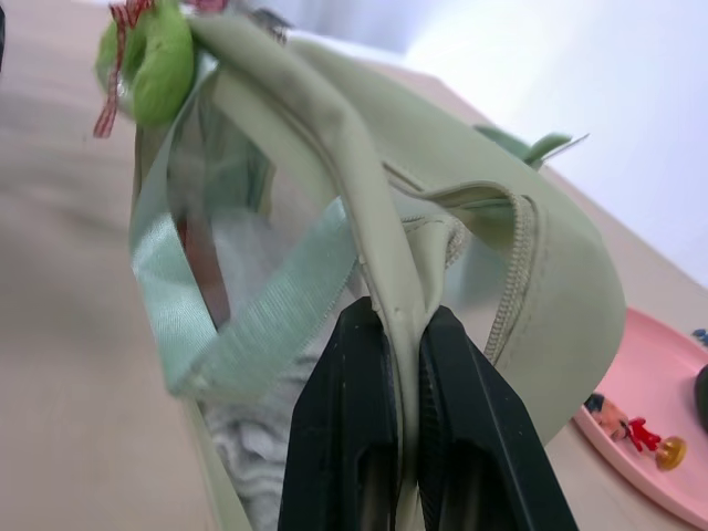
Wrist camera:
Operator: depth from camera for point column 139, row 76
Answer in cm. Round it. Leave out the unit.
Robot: 16
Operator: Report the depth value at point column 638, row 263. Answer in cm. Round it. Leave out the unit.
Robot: 55
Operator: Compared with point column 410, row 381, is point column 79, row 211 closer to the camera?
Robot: no
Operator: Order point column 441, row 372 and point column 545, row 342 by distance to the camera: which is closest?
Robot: point column 441, row 372
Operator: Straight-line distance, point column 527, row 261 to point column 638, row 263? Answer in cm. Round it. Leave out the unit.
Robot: 56
